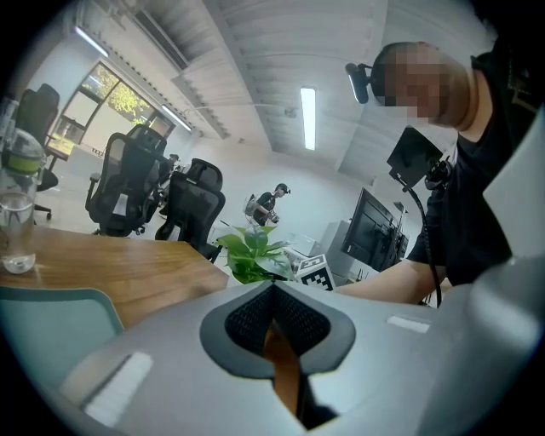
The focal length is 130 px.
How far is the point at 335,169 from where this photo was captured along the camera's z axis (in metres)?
2.68

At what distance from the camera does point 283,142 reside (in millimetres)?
2987

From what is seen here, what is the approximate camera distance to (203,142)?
153.51 inches

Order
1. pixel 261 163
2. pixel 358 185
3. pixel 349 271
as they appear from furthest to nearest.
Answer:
pixel 261 163
pixel 358 185
pixel 349 271

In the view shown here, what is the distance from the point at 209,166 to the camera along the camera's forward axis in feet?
2.69

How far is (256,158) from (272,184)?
0.93 meters

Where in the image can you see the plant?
(251, 256)

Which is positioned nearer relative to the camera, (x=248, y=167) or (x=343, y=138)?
(x=343, y=138)

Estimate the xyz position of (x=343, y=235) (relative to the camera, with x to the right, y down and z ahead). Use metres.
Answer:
(1.191, 0.318, 1.962)

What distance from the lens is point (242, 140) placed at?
3.56 meters

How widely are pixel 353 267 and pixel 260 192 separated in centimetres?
257.8

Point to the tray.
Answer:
[50,314]

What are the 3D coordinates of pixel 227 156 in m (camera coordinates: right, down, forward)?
(-1.316, -1.801, 3.526)

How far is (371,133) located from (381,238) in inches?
67.22

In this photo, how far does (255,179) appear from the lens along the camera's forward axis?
3187 millimetres

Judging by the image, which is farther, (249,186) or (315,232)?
(249,186)

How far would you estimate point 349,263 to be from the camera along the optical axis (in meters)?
1.92

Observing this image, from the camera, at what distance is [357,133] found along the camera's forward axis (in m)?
1.73

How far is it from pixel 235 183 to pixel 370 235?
3121 mm
